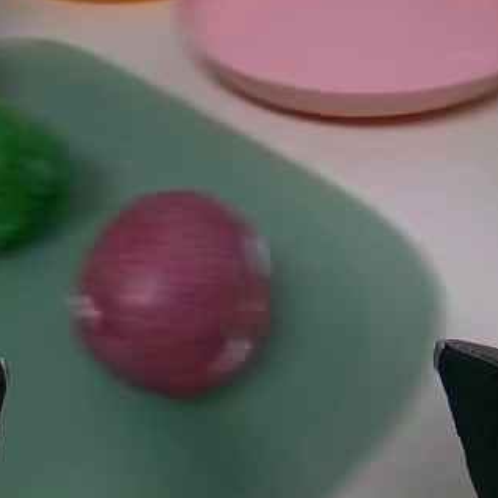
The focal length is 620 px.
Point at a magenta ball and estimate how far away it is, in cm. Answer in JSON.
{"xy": [173, 289], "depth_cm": 17.1}
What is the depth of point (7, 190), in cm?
22.0
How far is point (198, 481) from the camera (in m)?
0.183
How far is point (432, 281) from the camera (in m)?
0.220
